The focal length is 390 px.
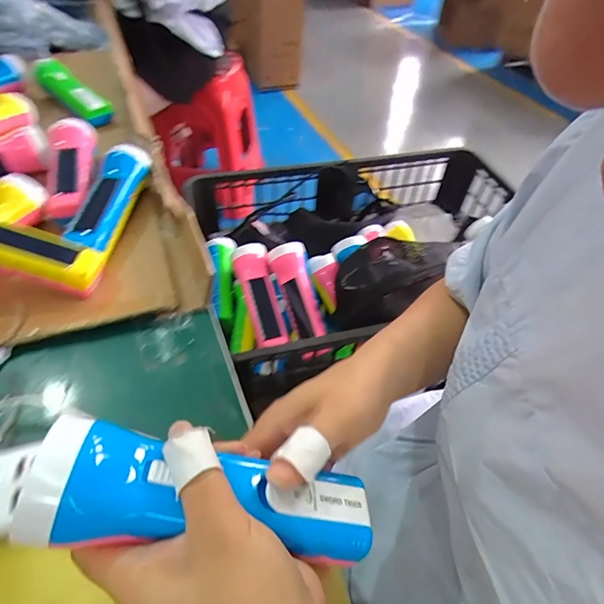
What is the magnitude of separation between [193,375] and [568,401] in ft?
0.905

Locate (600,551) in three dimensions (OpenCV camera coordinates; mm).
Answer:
(119, 99, 155)

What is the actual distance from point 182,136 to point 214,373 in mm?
1636

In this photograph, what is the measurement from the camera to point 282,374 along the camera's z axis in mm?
517

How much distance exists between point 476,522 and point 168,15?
54.71 inches

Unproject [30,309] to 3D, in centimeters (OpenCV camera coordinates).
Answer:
(-25.3, 0.7, 36.5)

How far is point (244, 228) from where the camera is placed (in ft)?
2.176

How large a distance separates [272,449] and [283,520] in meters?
0.043

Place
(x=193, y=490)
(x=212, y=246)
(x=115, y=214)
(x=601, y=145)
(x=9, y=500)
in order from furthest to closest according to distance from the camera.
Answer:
(x=212, y=246) → (x=115, y=214) → (x=9, y=500) → (x=601, y=145) → (x=193, y=490)

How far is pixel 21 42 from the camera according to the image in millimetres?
789

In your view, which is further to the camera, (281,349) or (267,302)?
(267,302)

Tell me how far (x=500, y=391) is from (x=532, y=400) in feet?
0.093

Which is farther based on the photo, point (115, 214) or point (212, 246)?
point (212, 246)

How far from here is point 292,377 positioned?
51.8 cm

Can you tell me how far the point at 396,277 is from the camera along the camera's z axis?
0.492 metres

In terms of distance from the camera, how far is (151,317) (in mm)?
375

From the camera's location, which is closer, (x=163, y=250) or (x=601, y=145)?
(x=601, y=145)

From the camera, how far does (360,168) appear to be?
29.81 inches

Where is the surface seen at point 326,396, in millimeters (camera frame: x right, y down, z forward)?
(15, 56, 232)

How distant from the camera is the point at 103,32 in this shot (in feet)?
2.749

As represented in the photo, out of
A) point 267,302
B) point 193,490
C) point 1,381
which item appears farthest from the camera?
point 267,302

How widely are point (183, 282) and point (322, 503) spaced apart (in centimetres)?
27.7

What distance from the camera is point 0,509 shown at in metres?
0.243
